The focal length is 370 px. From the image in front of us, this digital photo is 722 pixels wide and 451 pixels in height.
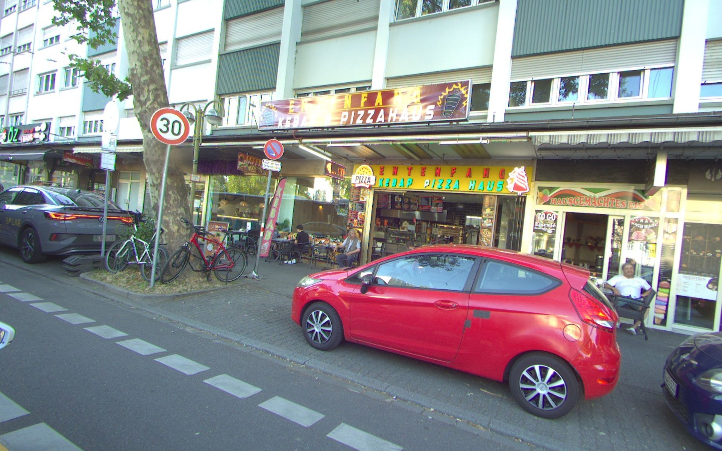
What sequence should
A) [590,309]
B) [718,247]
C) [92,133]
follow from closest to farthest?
[590,309] < [718,247] < [92,133]

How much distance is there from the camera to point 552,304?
11.5 ft

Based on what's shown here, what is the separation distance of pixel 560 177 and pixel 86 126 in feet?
75.1

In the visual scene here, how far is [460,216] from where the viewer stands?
15565 mm

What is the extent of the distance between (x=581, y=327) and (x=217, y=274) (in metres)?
6.21

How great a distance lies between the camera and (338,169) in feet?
34.9

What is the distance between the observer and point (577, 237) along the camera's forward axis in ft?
42.2

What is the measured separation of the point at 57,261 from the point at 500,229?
12.3 meters

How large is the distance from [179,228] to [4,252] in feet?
17.4

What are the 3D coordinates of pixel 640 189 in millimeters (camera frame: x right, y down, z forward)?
(5851, -942, 7805)

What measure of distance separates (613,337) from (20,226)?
10.6 meters

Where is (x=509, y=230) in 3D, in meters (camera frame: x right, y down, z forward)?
(4.23, -0.14, 10.69)

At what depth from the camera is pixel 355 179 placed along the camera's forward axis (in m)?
11.2

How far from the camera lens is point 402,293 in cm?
411

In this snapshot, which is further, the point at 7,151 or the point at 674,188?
the point at 7,151

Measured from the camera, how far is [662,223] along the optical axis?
761cm

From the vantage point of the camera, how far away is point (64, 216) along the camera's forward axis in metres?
7.58

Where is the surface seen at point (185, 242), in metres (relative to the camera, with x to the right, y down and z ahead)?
(-3.20, 0.13, 6.73)

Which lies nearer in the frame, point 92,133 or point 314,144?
point 314,144

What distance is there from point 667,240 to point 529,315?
618 centimetres

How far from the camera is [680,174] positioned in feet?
24.5

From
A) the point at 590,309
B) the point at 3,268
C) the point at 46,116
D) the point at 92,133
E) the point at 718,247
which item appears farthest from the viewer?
the point at 46,116
